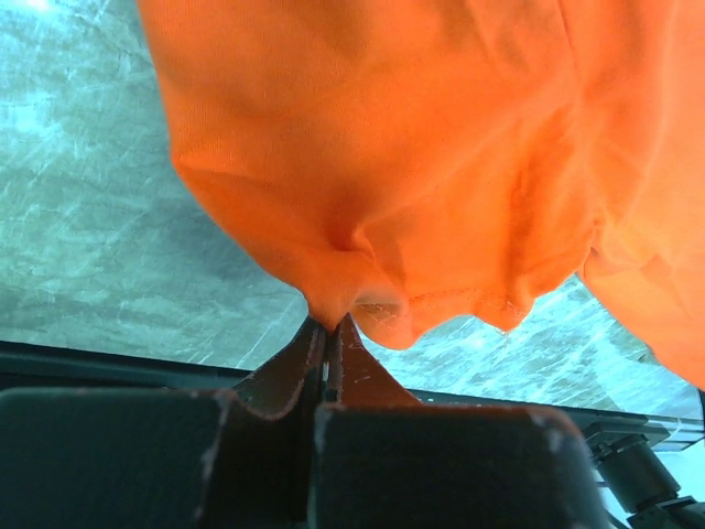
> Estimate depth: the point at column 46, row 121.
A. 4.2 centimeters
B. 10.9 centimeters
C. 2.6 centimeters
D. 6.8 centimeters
B
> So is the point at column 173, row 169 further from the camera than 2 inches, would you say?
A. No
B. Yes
B
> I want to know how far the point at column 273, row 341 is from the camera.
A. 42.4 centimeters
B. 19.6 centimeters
B
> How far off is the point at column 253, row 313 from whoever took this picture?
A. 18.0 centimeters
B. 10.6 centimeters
A
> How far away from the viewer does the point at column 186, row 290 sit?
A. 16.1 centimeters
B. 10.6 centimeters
A
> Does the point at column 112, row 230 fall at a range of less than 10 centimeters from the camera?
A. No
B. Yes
A
